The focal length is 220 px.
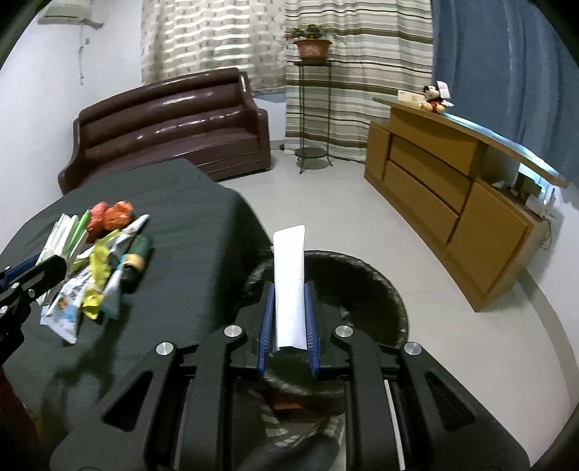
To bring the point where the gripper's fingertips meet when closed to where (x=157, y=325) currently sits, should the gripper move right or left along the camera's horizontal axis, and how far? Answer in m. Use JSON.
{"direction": "left", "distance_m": 0.105}

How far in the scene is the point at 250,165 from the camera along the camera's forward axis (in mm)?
1655

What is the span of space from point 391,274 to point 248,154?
4.247 ft

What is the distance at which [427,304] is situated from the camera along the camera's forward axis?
74.2cm

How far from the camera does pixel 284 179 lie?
5.350 ft

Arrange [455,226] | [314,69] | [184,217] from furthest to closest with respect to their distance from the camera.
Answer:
1. [314,69]
2. [455,226]
3. [184,217]

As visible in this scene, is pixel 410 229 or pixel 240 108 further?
pixel 240 108

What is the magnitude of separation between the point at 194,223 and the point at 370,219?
3.647 feet

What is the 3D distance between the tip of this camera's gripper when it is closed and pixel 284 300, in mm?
29

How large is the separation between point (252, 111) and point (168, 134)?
756mm

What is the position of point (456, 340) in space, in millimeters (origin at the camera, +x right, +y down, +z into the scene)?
(619, 394, 591)

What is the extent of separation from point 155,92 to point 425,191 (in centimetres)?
217.6

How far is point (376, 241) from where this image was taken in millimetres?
1062

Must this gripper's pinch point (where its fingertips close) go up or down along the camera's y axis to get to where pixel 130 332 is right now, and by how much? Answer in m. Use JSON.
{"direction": "down", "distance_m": 0.043}

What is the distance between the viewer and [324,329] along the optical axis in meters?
0.077

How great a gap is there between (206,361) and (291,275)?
6.3 centimetres

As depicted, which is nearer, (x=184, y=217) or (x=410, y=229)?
(x=184, y=217)

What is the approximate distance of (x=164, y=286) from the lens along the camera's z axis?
0.174 metres

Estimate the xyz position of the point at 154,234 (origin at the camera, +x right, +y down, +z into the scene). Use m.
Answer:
(-0.165, 0.000, 0.235)

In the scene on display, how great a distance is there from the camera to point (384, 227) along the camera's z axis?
1.142 metres

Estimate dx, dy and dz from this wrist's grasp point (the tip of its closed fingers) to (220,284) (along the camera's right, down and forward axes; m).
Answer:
(-0.065, 0.009, 0.065)

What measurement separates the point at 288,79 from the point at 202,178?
1795mm

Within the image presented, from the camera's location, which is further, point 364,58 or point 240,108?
point 240,108

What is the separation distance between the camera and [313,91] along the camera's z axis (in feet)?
5.129

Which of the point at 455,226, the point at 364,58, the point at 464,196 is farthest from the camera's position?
the point at 364,58

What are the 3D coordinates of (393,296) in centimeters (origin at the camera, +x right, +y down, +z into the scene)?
(14.1, 8.5, 27.6)

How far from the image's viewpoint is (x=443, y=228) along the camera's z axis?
2.757 ft
